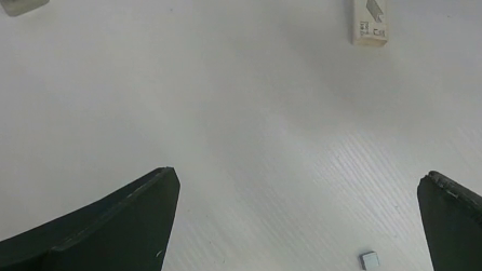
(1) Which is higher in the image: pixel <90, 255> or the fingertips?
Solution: the fingertips
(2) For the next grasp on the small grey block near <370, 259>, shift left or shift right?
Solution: right
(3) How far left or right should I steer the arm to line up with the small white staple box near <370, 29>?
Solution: right by 0.064 m
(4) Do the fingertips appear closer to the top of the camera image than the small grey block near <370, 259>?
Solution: yes
